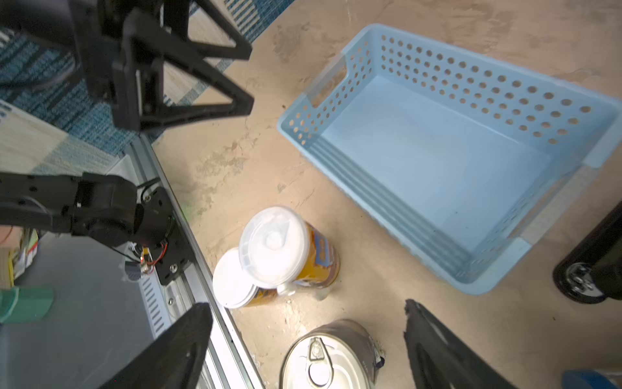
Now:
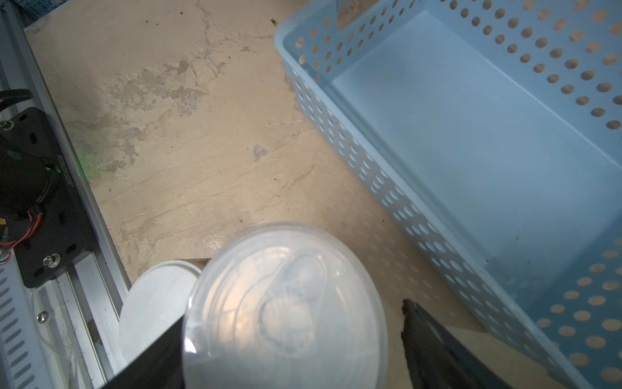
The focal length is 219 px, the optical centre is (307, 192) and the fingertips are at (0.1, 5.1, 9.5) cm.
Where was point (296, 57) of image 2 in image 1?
[290, 130]
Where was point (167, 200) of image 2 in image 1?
[231, 226]
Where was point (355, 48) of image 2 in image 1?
[331, 112]
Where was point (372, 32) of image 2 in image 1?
[339, 100]
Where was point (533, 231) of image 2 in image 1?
[467, 205]
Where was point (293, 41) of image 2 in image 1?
[287, 123]
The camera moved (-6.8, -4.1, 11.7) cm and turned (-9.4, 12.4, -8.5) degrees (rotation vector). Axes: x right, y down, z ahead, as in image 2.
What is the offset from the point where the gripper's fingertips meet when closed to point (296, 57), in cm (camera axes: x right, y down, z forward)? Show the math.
In image 1: (290, 130)
Lens distortion: small
With the camera's turn undone = (290, 130) rotated by (9.4, -12.4, 8.5) degrees = (251, 80)
Parallax in x = 251 − 296 = -45 px
Pixels from centre = 251 − 307 = -56 px
Depth = (focal length × move right − pixels from centre × move ahead) ÷ parallax = (219 × (-6.8) − (-56) × 11.7) ÷ (-45) = (-1489.2 − (-655.2)) ÷ (-45) = -834 ÷ (-45) = 18.5 cm
Right of the camera ≈ -1.0 cm
Down from the camera ≈ -10.6 cm
From the fingertips = (right, down, depth) − fingertips = (-1.0, -10.6, 18.5) − (0.1, 5.1, 9.5) = (-1.1, -15.7, 9.0) cm
Between the fingers? no
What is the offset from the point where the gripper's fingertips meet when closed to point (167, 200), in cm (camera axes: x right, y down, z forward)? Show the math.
In image 1: (231, 226)
Lens distortion: small, but non-square pixels can throw off triangulation
Depth by eye ≈ 23.9 cm
Right of the camera = (x − centre x) × depth ÷ focal length = (167 − 307) × 23.9 ÷ 219 = -15.3 cm
Down from the camera = (y − centre y) × depth ÷ focal length = (200 − 192) × 23.9 ÷ 219 = 0.9 cm
From the fingertips = (right, down, depth) − fingertips = (-15.3, 0.9, 23.9) − (0.1, 5.1, 9.5) = (-15.4, -4.2, 14.4) cm
Between the fingers? no
